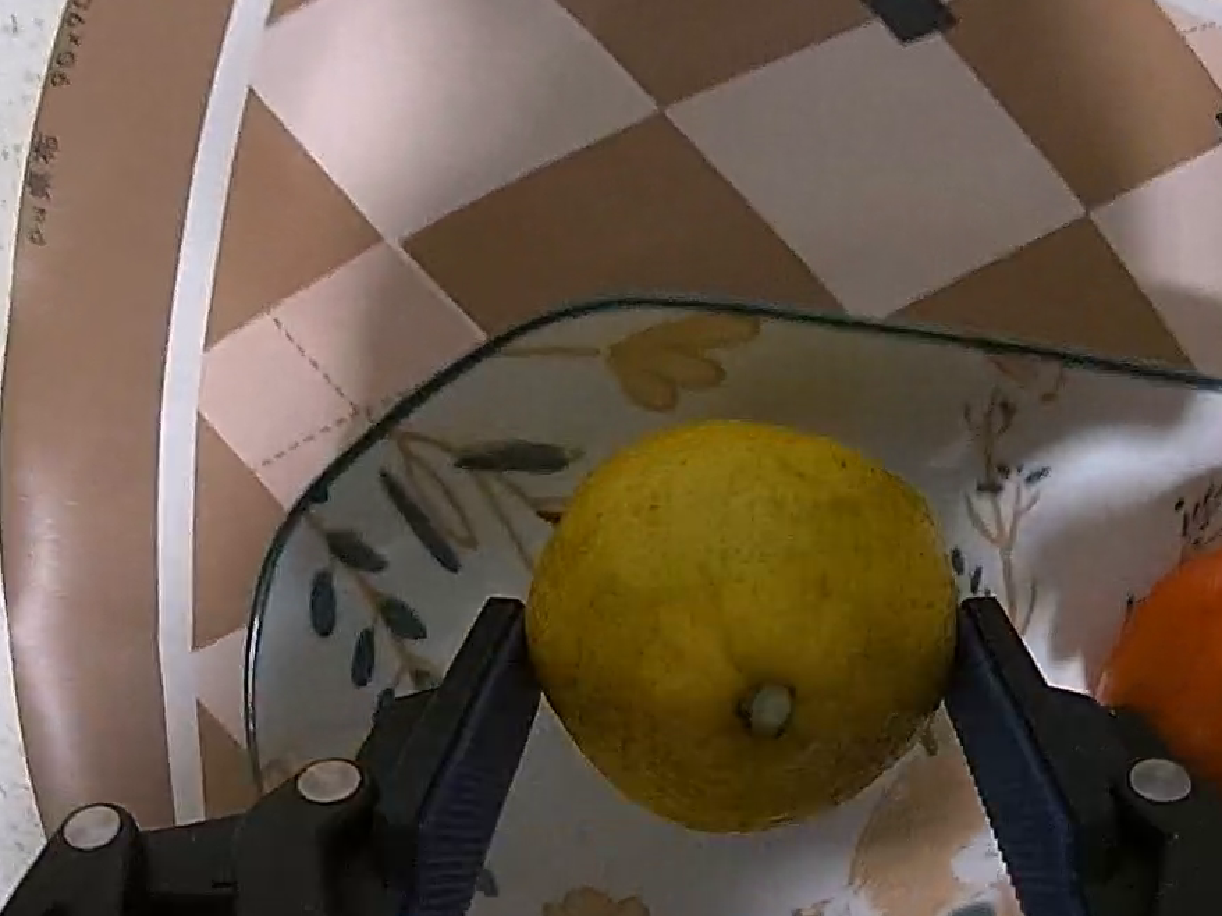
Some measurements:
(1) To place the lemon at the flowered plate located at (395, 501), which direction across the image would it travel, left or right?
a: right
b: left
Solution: b
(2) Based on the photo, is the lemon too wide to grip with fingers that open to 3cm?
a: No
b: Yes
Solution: b
